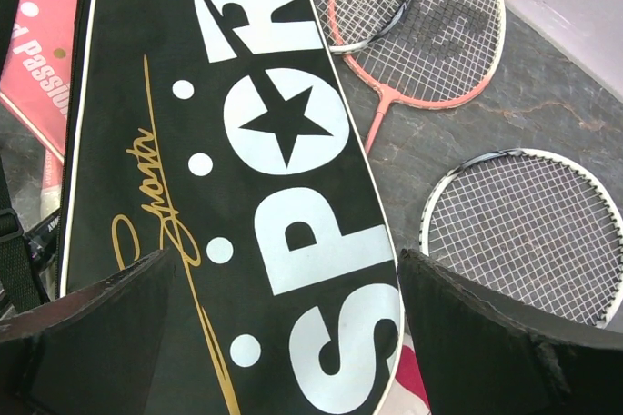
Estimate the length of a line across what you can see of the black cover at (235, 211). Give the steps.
True size ≈ 22.8 cm
Opposite edges: (65, 211), (381, 211)
Size in pixels = 381 − 65 = 316 px
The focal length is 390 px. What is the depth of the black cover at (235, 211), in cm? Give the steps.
Distance = focal length × true size / size in pixels = 390 × 22.8 / 316 = 28.1 cm
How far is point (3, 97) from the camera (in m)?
0.284
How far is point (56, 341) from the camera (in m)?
0.074
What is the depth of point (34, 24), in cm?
29.9
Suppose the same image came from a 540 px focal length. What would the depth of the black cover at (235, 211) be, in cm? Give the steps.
Distance = focal length × true size / size in pixels = 540 × 22.8 / 316 = 39.0 cm
